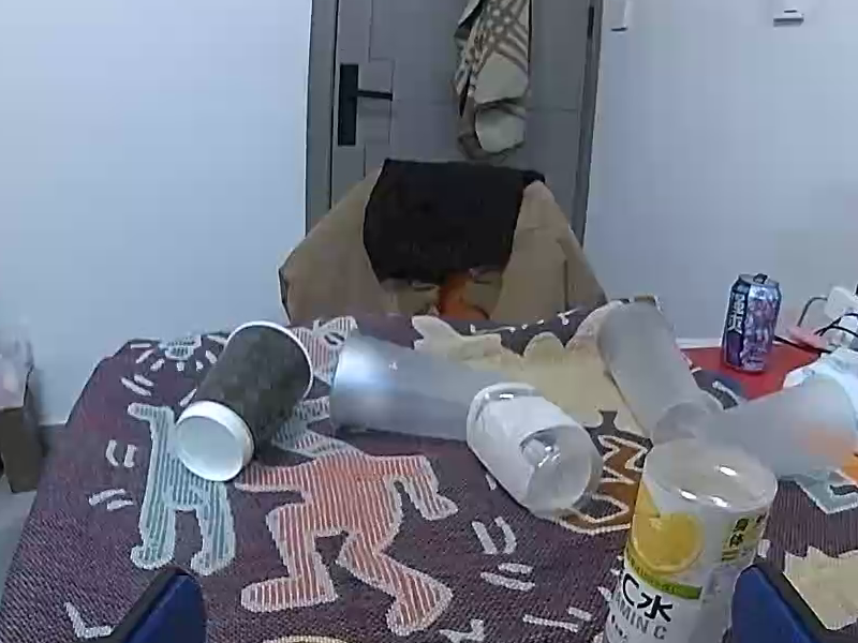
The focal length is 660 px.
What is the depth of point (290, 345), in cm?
55.6
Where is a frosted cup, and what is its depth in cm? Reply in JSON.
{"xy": [386, 388], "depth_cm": 53.7}
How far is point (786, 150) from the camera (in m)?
1.24
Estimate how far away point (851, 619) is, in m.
0.36
